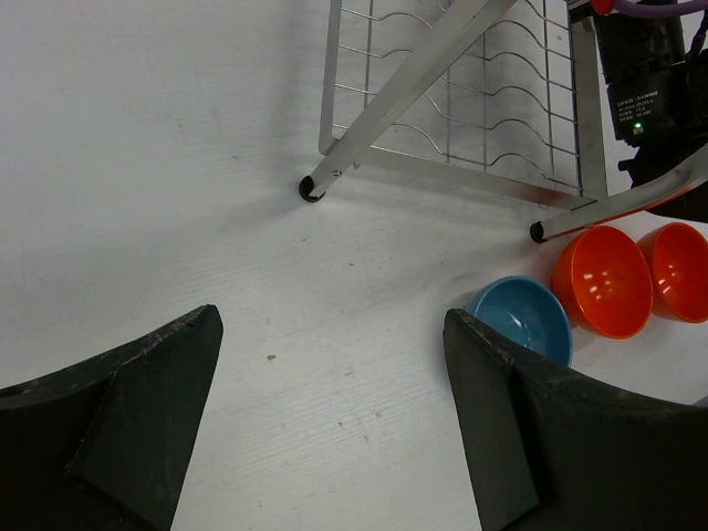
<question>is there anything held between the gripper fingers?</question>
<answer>No, nothing held</answer>
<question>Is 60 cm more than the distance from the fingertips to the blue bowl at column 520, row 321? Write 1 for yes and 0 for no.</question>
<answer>1</answer>
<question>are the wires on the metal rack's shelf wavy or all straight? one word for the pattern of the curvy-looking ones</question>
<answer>Wavy</answer>
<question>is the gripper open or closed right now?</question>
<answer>It's open</answer>
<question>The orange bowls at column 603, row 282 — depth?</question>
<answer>approx. 45.5 cm</answer>
